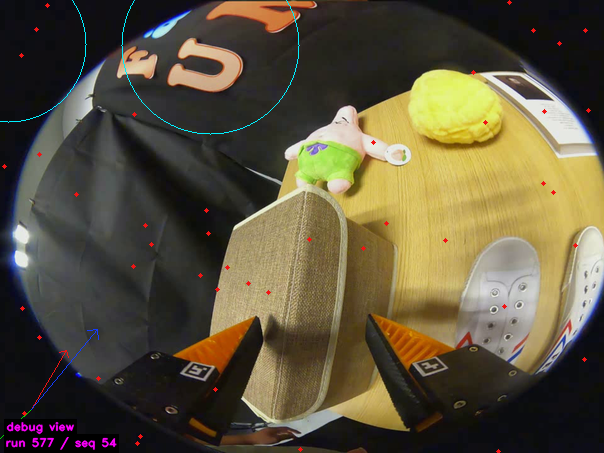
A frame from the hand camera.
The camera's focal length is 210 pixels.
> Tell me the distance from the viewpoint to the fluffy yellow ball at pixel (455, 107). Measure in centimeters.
about 16.8 cm
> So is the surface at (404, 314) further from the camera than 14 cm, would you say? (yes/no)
yes
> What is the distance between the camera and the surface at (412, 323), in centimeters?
about 21.4 cm
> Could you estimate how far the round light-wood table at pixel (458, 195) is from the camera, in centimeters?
about 22.9 cm
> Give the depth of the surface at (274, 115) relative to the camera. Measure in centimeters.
about 69.0 cm
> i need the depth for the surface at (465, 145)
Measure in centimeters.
about 22.9 cm
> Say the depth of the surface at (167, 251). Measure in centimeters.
about 74.6 cm
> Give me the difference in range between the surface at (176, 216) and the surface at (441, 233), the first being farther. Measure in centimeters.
about 55.0 cm
